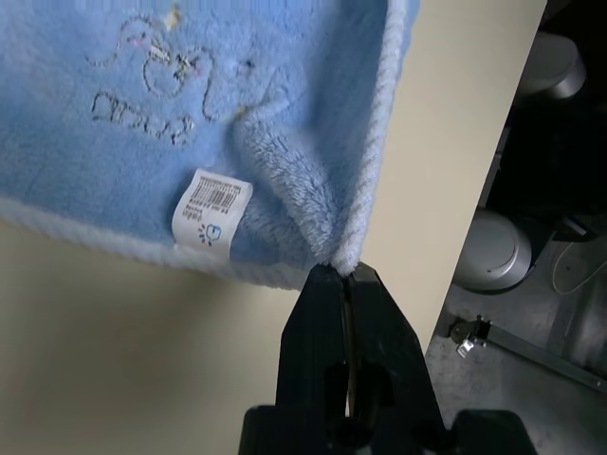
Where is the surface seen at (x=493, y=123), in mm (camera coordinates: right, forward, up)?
(124, 245, 70)

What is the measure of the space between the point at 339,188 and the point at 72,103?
101 millimetres

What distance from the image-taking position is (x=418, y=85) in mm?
218

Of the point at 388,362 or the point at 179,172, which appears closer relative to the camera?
the point at 388,362

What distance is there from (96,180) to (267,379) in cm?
12.4

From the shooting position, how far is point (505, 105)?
0.813ft

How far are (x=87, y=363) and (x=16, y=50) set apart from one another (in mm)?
123

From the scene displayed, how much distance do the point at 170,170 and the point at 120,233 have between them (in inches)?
1.17

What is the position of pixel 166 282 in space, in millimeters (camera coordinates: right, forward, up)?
(-62, 168, -24)

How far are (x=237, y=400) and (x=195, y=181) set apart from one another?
0.368 feet

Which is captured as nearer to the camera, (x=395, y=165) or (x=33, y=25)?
(x=33, y=25)

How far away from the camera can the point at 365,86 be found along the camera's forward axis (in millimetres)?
137

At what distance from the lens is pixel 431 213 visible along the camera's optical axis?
0.753 feet

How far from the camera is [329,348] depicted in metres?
0.08

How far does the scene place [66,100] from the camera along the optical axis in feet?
0.44

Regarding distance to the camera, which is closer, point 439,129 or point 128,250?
point 128,250

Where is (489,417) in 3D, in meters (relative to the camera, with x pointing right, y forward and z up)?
(0.031, 0.062, -0.031)

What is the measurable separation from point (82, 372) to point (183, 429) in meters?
0.05

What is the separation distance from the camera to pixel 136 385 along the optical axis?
167mm

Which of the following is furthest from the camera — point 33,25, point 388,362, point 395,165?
point 395,165

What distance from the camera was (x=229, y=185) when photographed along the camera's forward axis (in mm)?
138

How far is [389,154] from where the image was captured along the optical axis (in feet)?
0.70

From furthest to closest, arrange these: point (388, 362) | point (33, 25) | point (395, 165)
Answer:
point (395, 165)
point (33, 25)
point (388, 362)
